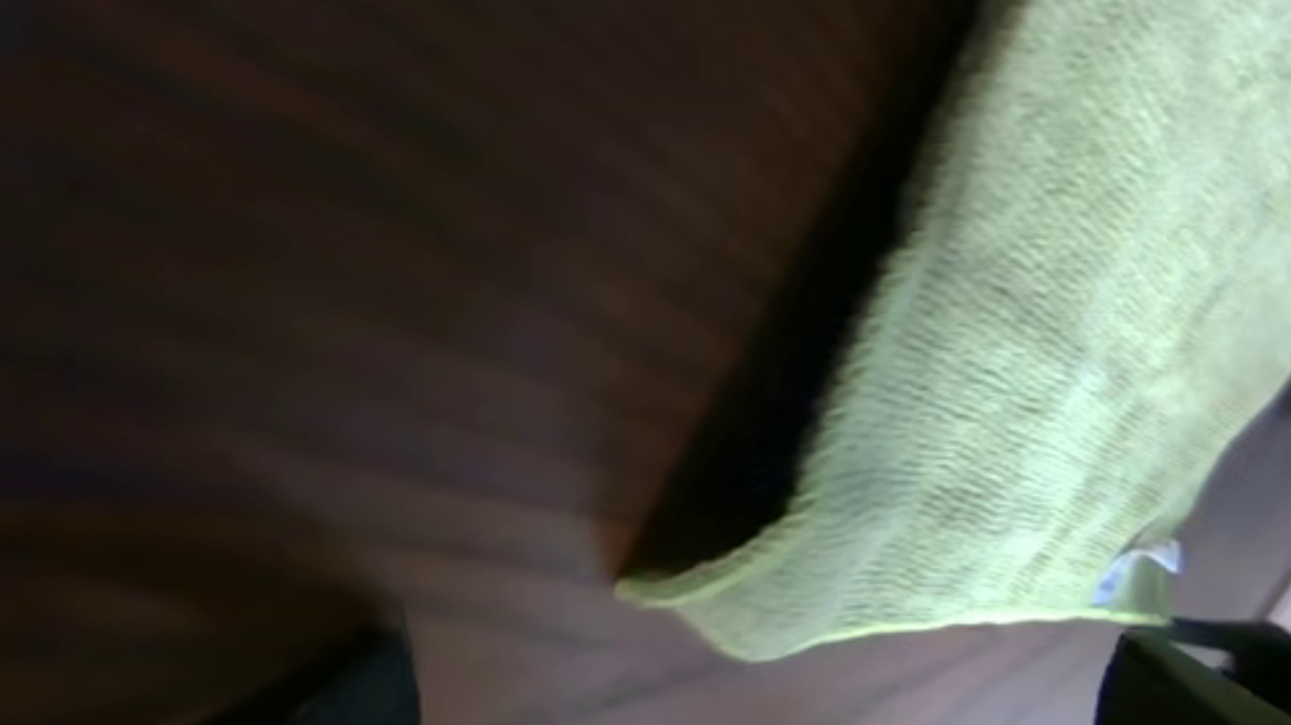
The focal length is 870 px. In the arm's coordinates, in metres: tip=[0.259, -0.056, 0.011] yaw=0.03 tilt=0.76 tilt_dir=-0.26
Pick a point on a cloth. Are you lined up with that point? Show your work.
Cloth: at (1239, 38)
Where the gripper would land, going straight down: (601, 534)
Offset right in the picture ≈ 0.137 m
Offset up in the picture ≈ 0.038 m
Picture right, in the arm's axes = (cos(yaw), sin(yaw)) = (cos(0.03), sin(0.03)) = (1.000, 0.030)
Picture up, in the arm's axes = (-sin(yaw), cos(yaw)) = (-0.030, 1.000)
Move = offset right · picture right + offset up · picture up = 0.137 · (1.000, 0.030) + 0.038 · (-0.030, 1.000) = (0.136, 0.042) m
New position = tip + move = (0.259, -0.056) + (0.136, 0.042) = (0.395, -0.014) m
Distance to move = √(0.136² + 0.042²) = 0.142 m
Lined up (within 0.02 m)? 0.142 ≥ 0.02, so no
